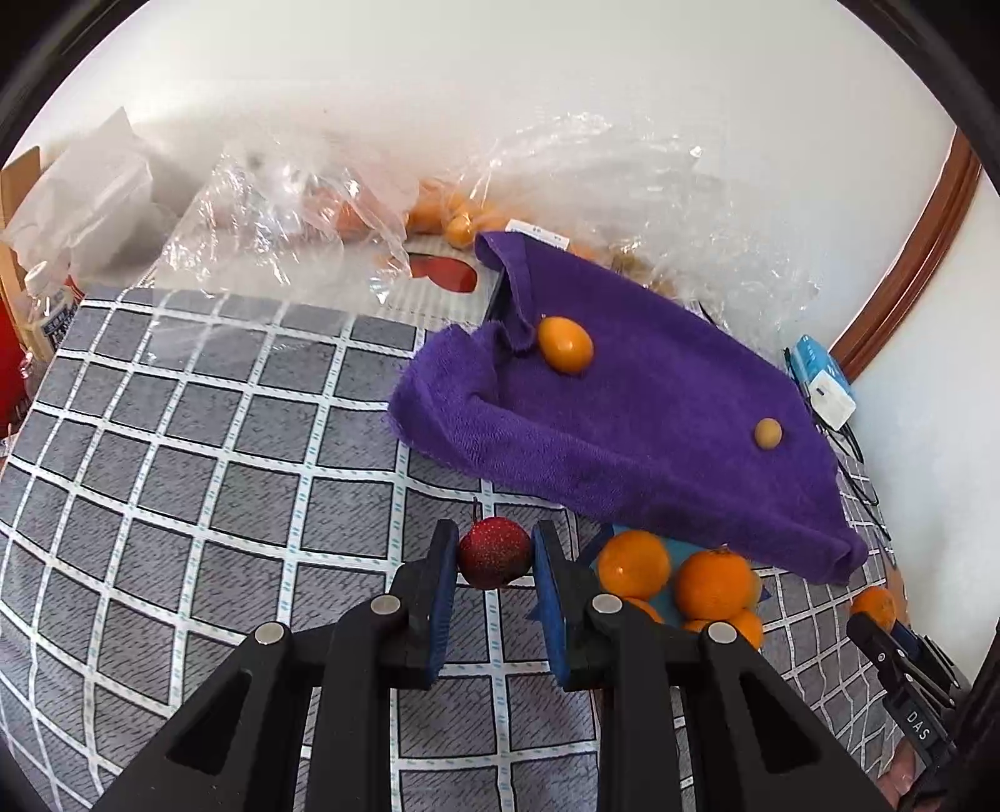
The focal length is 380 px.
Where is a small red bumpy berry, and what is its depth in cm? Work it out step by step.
Pixel: (494, 551)
Opposite edges: (478, 521), (508, 582)
Span in pixels = √((508 - 478)² + (582 - 521)²) = 68 px
True span ≈ 2.0 cm
Distance from the camera = focal length × true span / span in pixels = 380 × 2.0 / 68 = 11.2 cm
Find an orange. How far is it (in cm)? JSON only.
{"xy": [633, 562], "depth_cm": 15.2}
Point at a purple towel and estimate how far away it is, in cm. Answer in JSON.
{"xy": [644, 441], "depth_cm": 22.9}
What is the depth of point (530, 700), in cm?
12.5
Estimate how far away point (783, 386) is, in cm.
32.0
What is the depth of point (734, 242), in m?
0.329
